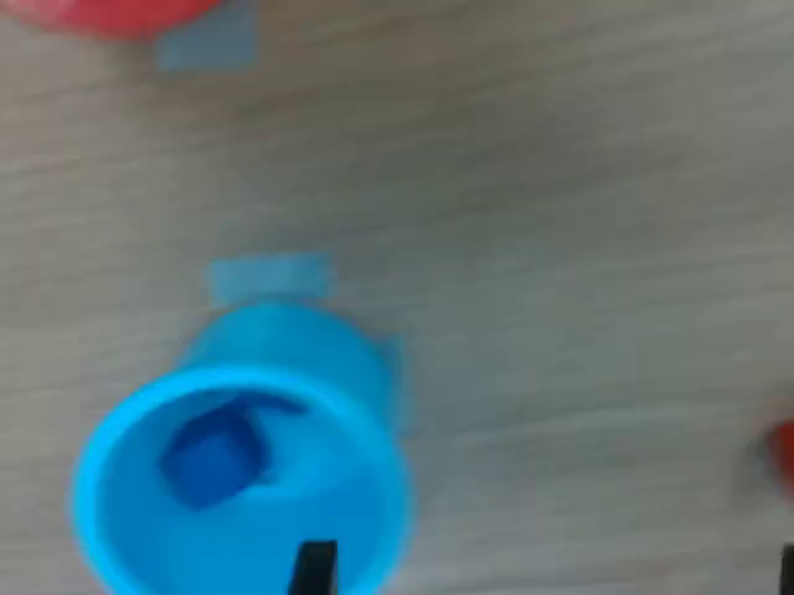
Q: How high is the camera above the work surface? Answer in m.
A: 0.261
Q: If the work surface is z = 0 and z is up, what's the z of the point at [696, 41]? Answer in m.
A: 0.000
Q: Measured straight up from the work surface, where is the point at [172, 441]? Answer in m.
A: 0.024
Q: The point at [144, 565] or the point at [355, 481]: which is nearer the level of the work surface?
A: point at [355, 481]
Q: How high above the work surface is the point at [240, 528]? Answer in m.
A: 0.025
